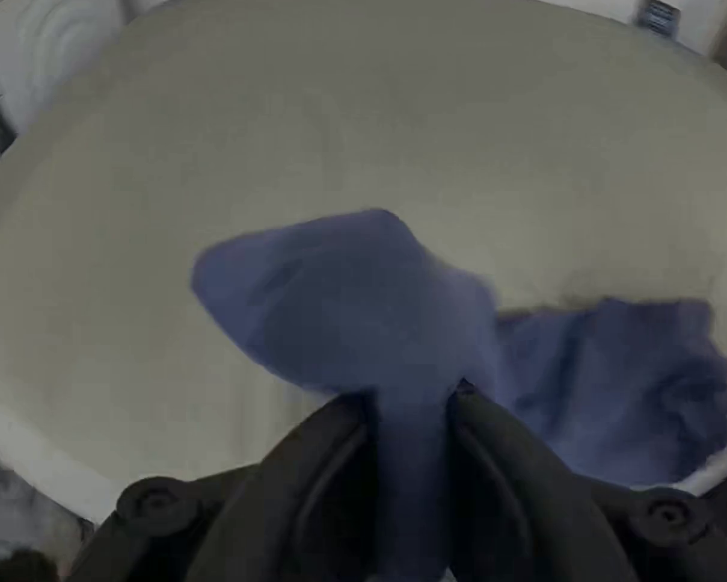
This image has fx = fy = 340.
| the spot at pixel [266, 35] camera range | 506 millimeters |
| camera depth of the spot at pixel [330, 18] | 539 millimeters |
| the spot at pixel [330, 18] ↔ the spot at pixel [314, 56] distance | 204 millimeters |
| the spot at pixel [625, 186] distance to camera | 300 millimeters |
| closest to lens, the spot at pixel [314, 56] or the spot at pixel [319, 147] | The spot at pixel [319, 147] |
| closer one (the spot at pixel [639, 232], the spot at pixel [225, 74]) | The spot at pixel [639, 232] |
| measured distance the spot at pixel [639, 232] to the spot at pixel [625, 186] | 68 millimeters |
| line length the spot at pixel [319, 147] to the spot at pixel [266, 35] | 385 millimeters |
